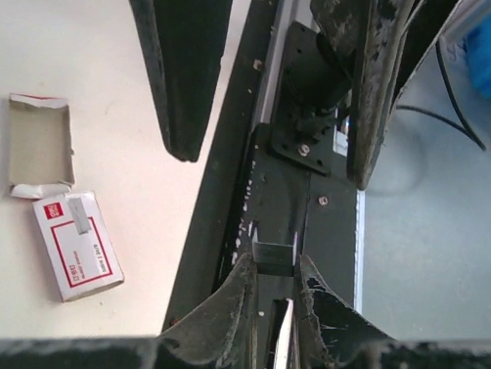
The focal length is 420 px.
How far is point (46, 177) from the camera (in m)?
0.291
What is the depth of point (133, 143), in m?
0.338
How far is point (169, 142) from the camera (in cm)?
11.8
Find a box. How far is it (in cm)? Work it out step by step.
Location: (69, 219)
Endpoints: (63, 193), (94, 292)
Size in pixels = √((94 - 63)² + (292 - 193)²) = 104 px
Real size ≈ 7.0 cm
Distance from the camera = focal length × real size / size in pixels = 420 × 7.0 / 104 = 28.3 cm
